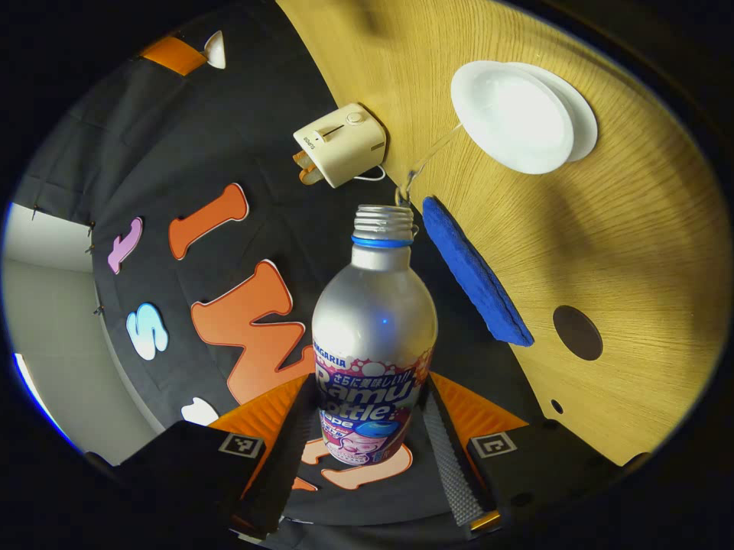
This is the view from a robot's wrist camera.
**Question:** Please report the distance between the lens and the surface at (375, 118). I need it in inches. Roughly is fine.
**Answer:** 16

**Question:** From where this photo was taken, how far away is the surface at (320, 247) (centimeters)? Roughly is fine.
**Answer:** 60

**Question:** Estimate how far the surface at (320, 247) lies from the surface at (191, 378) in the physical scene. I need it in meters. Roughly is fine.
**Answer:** 0.59

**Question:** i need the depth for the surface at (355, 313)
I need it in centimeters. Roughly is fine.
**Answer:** 9

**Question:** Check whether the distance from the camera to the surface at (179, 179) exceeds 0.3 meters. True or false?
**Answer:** true

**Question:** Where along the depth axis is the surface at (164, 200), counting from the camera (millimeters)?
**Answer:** 526

